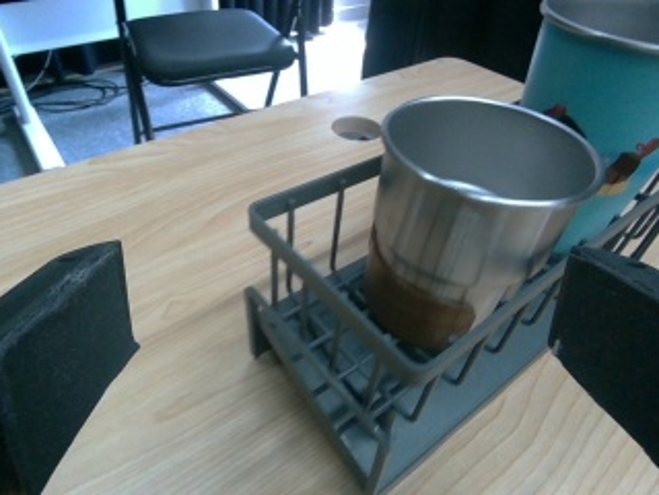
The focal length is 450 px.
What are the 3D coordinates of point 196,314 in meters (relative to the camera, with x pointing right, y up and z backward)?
(-0.079, -0.040, -0.260)

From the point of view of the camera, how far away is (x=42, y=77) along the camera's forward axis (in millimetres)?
1695

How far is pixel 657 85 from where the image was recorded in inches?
7.08

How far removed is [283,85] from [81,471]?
71.02 inches

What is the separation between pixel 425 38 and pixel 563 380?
1437 millimetres

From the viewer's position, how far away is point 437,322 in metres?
0.184

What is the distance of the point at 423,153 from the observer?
0.206 m

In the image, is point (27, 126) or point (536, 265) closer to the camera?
point (536, 265)

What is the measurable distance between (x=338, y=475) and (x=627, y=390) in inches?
6.03

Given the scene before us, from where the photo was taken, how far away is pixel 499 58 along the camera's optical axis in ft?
4.793

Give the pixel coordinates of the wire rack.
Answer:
(355,372)

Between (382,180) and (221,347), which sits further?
(221,347)

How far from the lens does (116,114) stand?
165.4 cm

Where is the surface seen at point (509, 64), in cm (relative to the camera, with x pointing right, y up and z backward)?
(56.3, 57.3, -143.9)

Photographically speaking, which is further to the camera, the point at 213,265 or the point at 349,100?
the point at 349,100

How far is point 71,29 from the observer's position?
4.749ft

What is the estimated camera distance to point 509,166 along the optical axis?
8.01 inches

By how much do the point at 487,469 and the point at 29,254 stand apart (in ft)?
0.975
